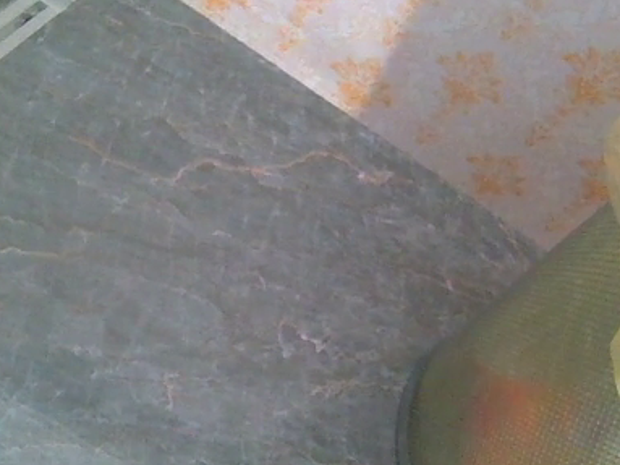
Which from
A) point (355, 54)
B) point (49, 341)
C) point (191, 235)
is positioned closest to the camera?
point (49, 341)

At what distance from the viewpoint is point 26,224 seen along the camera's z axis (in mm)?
416

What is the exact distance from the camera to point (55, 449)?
1.161ft

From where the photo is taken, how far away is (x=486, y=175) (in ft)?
1.847

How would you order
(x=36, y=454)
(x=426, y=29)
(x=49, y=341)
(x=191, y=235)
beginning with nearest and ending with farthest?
(x=36, y=454), (x=49, y=341), (x=191, y=235), (x=426, y=29)

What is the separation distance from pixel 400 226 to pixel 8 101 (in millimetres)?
305

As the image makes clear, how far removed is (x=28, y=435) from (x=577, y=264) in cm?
30.7

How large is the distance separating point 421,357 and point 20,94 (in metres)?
0.343

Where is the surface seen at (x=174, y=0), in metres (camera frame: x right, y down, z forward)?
(-0.115, -0.195, 0.566)

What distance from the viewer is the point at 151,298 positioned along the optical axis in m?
0.421

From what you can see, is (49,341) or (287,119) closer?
(49,341)

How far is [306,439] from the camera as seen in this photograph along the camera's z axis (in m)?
0.409

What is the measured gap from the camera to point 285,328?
1.462 feet

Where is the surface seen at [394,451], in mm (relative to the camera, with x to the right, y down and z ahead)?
(58, 152, 428)

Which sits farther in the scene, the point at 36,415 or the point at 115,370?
the point at 115,370

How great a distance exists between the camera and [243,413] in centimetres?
40.3

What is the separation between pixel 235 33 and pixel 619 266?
0.406m

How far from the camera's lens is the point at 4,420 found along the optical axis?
35.2 centimetres

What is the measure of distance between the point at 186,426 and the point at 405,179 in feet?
0.957

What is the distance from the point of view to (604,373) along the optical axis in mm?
260

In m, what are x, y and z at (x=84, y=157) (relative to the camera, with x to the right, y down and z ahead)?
(-0.155, -0.051, 0.456)

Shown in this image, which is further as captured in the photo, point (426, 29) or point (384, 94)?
point (384, 94)

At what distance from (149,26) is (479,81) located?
270 mm
